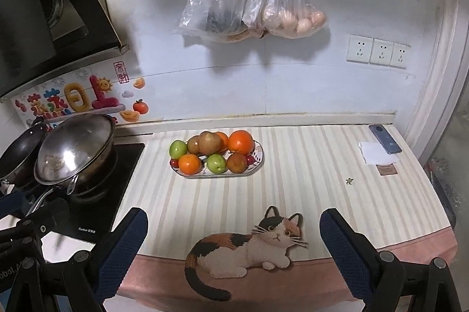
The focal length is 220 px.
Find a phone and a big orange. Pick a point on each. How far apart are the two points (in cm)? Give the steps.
Phone: at (384, 137), depth ≈ 66.9 cm
Big orange: at (241, 142), depth ≈ 61.2 cm
Difference in the image plane ≈ 54.1 cm
Depth difference = 66.9 - 61.2 = 5.7 cm
Straight-line distance = sqrt(difference in the image plane^2 + depth difference^2) = sqrt(54.1^2 + 5.7^2) = 54.4 cm
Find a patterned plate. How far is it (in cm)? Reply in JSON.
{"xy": [258, 153], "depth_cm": 64.6}
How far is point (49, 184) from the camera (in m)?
0.426
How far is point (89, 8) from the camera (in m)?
0.371
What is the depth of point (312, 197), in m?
0.540
